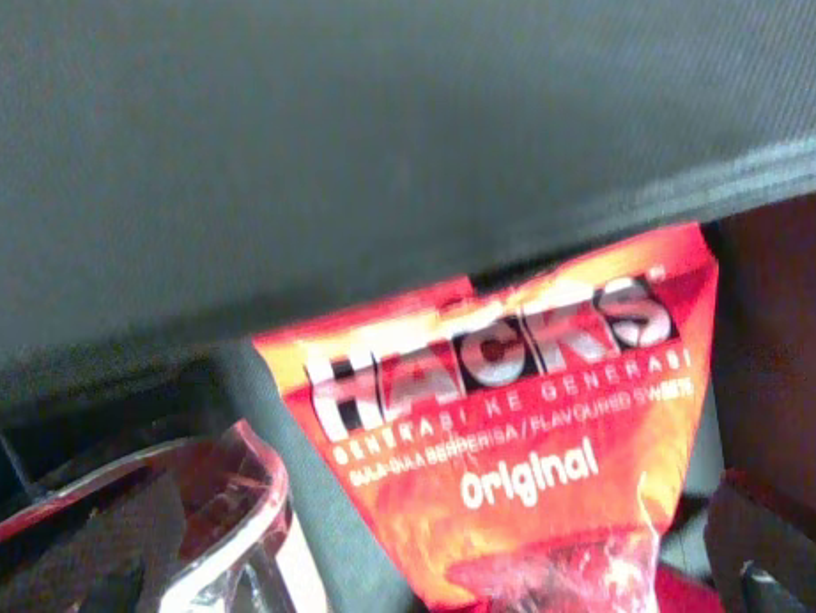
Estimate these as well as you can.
Distance from the end of the fingers to the lid, please. Use inches.
2.5 in

Straight-line distance, gripper fingertips to the red bag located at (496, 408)? Use inches.
1.6 in

